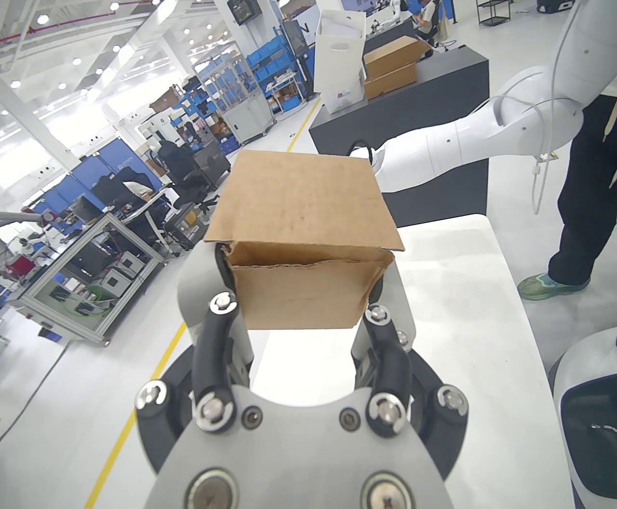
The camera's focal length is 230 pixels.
the spot at <125, 348> or the spot at <192, 23> farther away: The spot at <192, 23>.
more remote of the spot at <544, 198> and the spot at <468, 352>: The spot at <544, 198>.
the spot at <117, 83> or the spot at <98, 252> in front: The spot at <98, 252>.
3D dist the spot at <192, 23> to the spot at <468, 352>: 8.7 m.
depth reading for the spot at <275, 135>: 5.1 m.
the spot at <544, 198>–the spot at <98, 252> distance: 4.4 m.
